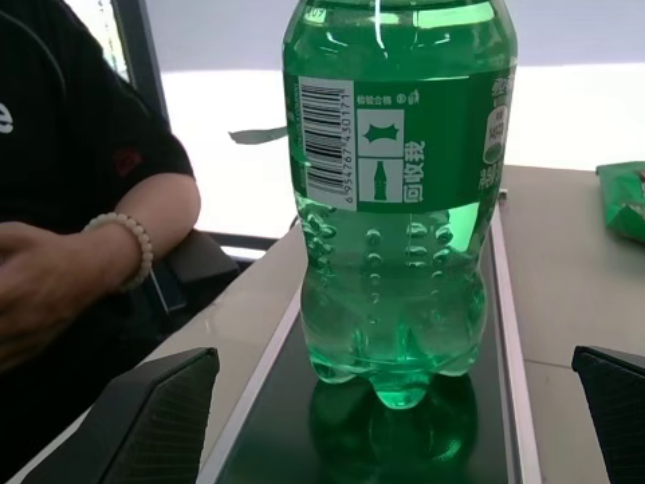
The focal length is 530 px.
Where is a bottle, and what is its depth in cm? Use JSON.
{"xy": [412, 136], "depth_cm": 12.6}
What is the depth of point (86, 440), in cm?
6.6
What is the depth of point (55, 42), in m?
0.55
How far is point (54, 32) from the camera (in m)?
0.55
